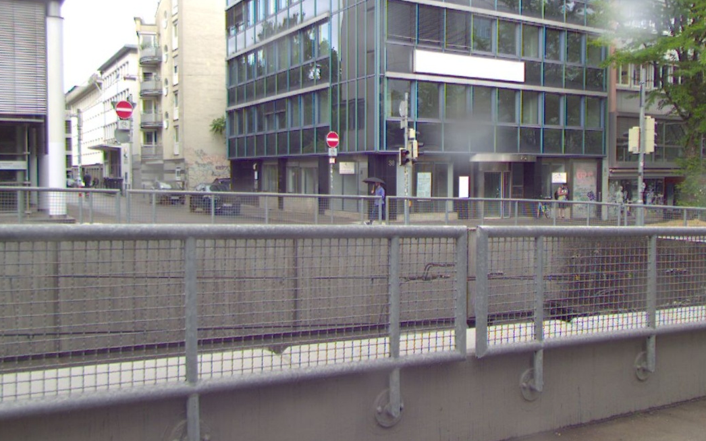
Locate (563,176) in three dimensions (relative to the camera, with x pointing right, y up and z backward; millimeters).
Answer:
(10812, 2191, -34172)

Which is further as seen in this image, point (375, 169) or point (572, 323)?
point (375, 169)

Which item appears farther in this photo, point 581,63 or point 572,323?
point 581,63

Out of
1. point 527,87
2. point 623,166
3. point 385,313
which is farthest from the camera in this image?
point 623,166

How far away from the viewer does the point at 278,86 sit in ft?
116

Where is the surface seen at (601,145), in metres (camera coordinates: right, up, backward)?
(13.04, 3.76, -34.92)

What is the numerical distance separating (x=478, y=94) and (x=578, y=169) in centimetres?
663

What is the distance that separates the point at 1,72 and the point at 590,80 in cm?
2714

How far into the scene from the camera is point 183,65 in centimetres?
5218

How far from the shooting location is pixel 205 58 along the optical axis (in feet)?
174

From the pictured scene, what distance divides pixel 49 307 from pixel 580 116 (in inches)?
1167

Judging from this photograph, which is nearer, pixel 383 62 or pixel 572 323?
pixel 572 323

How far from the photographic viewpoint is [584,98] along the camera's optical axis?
35.6 m

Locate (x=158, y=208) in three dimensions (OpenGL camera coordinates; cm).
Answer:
(-319, 19, -1081)

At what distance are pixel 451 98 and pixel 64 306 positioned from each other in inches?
910

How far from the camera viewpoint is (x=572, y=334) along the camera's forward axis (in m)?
16.0

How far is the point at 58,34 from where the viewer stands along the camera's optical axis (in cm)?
2046

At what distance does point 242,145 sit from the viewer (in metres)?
39.8

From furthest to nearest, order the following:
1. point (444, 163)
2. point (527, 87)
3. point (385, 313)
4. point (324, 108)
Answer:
point (527, 87)
point (444, 163)
point (324, 108)
point (385, 313)

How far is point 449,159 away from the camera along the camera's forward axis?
98.6ft

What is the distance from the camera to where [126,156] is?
71.8m

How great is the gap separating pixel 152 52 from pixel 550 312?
4969cm

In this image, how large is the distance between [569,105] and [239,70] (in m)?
19.2
